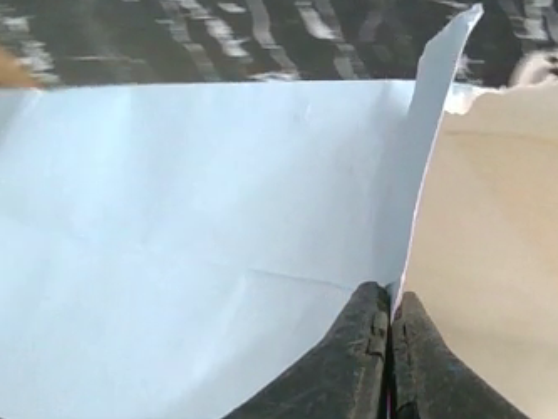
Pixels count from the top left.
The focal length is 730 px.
Depth-wise, of the spot at (290,160) and the spot at (272,59), the nearer is the spot at (290,160).
The distance between the lens and the spot at (337,67) is 0.53 m.
The z-distance from the camera to the spot at (185,342) is 0.20 m.
The depth of the spot at (352,320) is 0.11 m.
Seen from the camera, of the spot at (181,295) and the spot at (37,9) the further one is the spot at (37,9).
The distance separating the spot at (181,295) and the spot at (352,320) is roughly 0.10 m.
